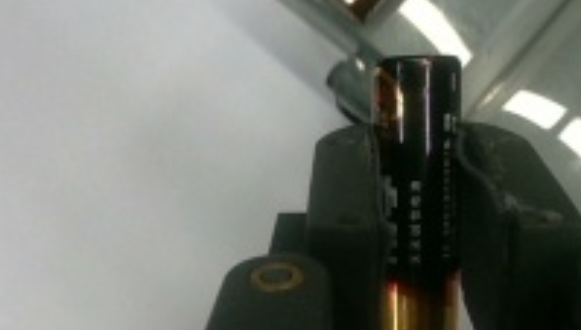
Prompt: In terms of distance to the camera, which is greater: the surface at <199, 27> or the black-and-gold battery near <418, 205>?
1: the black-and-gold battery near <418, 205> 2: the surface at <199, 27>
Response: 2

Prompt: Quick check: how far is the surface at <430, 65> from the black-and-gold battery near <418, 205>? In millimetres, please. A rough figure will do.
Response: 20 mm

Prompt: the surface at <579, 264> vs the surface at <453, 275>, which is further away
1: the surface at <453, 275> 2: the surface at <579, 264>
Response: 1

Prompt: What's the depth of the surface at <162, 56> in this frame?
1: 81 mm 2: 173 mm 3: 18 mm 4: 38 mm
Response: 2

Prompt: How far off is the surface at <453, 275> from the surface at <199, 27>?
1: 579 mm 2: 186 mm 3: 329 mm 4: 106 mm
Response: 4

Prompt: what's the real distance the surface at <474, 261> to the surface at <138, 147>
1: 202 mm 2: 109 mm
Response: 2

